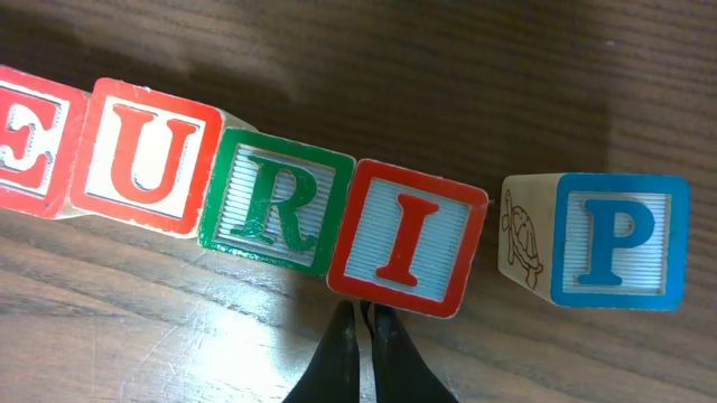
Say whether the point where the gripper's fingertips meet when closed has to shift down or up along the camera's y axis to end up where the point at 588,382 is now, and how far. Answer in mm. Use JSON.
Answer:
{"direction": "down", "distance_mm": 22}

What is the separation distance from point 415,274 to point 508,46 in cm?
7.5

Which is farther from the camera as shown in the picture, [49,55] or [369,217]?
[49,55]

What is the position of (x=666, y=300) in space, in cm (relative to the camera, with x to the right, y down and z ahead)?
(6.8, 2.2, 7.9)

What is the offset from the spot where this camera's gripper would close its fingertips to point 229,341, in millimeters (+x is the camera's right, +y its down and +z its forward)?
(-39, 9, 17)

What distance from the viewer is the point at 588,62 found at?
0.11 metres

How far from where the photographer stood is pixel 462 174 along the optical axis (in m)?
0.11

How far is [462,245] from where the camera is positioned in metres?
0.08

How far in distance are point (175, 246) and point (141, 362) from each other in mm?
38

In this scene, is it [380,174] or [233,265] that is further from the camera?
[233,265]

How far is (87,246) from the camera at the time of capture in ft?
0.36

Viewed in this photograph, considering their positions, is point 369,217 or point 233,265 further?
point 233,265

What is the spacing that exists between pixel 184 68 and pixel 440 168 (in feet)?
0.27

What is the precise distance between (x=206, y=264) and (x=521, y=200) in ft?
0.30

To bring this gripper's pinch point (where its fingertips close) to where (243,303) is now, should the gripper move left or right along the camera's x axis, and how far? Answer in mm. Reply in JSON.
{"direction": "left", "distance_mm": 34}

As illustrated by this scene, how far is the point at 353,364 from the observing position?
2.60 inches

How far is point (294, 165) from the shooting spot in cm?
7.9

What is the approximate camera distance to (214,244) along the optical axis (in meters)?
0.08

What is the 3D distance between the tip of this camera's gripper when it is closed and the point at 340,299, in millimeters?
17

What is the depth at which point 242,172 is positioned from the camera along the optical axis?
7.9cm

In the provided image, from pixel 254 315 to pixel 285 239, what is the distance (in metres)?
0.04

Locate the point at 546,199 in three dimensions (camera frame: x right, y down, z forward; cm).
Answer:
(4.4, 0.0, 8.3)

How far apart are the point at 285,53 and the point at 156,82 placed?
40 millimetres

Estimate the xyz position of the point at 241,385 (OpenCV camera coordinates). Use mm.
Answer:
(-35, 58, 112)

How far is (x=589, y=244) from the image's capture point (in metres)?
0.08
